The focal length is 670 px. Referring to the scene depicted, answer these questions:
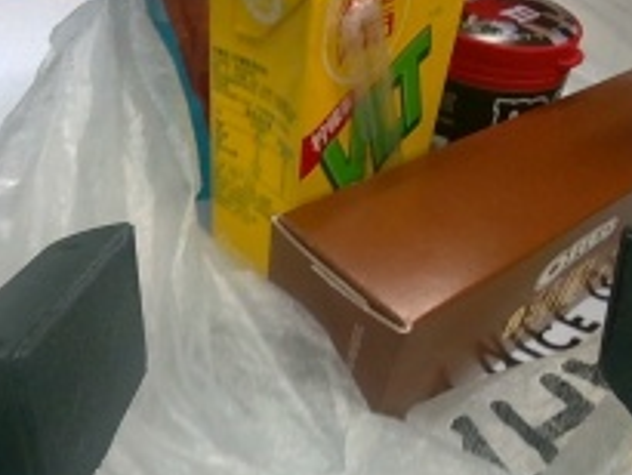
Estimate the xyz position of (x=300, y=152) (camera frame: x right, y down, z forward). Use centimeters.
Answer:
(-0.4, -2.3, 19.0)

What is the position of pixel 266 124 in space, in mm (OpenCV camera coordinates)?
(-14, -32, 195)

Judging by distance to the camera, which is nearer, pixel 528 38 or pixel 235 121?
pixel 235 121

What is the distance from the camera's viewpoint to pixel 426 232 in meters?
0.179

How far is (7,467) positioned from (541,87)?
219 mm

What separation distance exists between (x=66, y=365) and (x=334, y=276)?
0.300ft

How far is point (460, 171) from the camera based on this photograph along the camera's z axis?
0.204 meters

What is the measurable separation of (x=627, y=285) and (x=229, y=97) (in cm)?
13.6

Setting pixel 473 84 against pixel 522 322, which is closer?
pixel 522 322

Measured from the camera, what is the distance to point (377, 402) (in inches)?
6.52

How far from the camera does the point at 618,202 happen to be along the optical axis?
0.207m

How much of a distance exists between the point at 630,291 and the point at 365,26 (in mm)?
110

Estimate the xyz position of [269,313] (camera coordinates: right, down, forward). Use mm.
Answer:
(-11, 19, 166)

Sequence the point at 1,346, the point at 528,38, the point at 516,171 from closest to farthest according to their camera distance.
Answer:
the point at 1,346
the point at 516,171
the point at 528,38

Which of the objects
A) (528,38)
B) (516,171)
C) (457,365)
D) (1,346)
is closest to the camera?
(1,346)

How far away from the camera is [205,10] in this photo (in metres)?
0.208

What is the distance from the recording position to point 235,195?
0.718ft

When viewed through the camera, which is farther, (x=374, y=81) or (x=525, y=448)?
(x=374, y=81)

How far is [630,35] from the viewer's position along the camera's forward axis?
0.989ft

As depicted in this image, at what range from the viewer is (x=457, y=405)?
163 mm

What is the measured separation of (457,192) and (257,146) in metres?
0.061

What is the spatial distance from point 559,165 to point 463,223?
5.1cm

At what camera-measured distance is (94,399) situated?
0.087m
